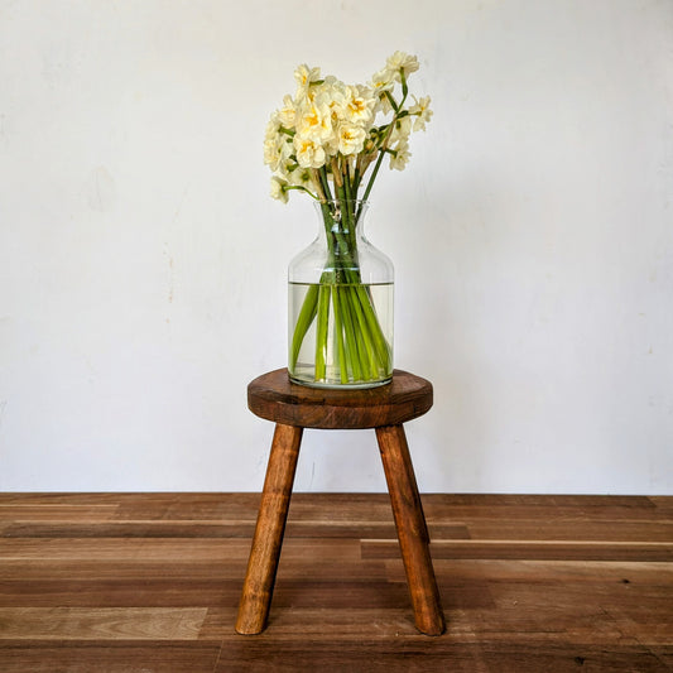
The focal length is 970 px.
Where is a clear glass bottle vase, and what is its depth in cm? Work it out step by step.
Position in the image: (341, 304)
Opposite edges: (340, 387), (341, 201)
Apparent size = sqrt((341 - 340)^2 + (387 - 201)^2) = 186 px
Physical size ≈ 20.4 cm
Distance = focal length * physical size / apparent size = 970 * 20.4 / 186 = 106.4 cm
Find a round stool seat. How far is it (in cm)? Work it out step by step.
Position in the image: (339, 402)
Opposite edges: (248, 402), (431, 403)
Apparent size = sqrt((431 - 248)^2 + (403 - 402)^2) = 183 px
Physical size ≈ 19.2 cm
Distance = focal length * physical size / apparent size = 970 * 19.2 / 183 = 101.8 cm
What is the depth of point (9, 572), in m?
1.182
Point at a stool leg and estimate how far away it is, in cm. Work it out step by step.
Position in the image: (269, 529)
Opposite edges: (249, 633), (289, 426)
Apparent size = sqrt((289 - 249)^2 + (633 - 426)^2) = 211 px
Physical size ≈ 22.8 cm
Distance = focal length * physical size / apparent size = 970 * 22.8 / 211 = 104.8 cm
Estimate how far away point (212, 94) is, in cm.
140.4
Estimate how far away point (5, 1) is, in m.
1.389
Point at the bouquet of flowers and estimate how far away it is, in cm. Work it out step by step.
Position in the image: (337, 176)
Opposite edges: (337, 383), (345, 85)
Apparent size = sqrt((345 - 337)^2 + (383 - 85)^2) = 298 px
Physical size ≈ 32.4 cm
Distance = focal length * physical size / apparent size = 970 * 32.4 / 298 = 105.5 cm
